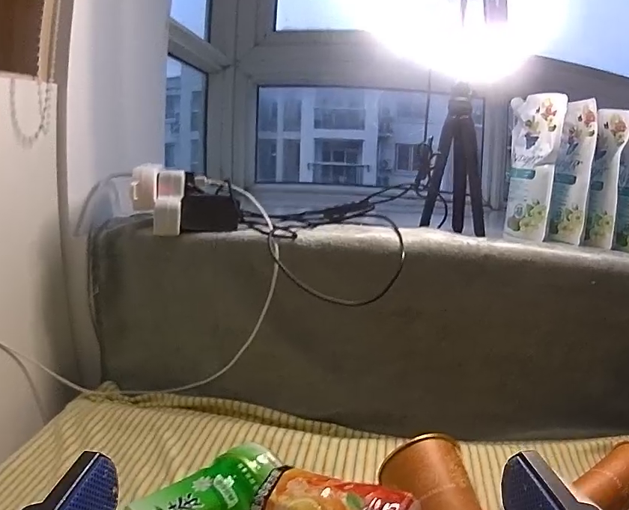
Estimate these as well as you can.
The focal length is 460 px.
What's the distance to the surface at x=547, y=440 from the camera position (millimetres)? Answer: 451mm
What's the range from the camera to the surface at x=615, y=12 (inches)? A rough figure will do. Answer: 42in
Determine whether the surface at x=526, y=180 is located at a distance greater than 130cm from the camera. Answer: No
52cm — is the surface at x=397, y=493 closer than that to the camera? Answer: Yes
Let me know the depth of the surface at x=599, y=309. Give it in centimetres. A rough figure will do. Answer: 45cm
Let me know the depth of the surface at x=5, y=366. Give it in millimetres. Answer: 415mm
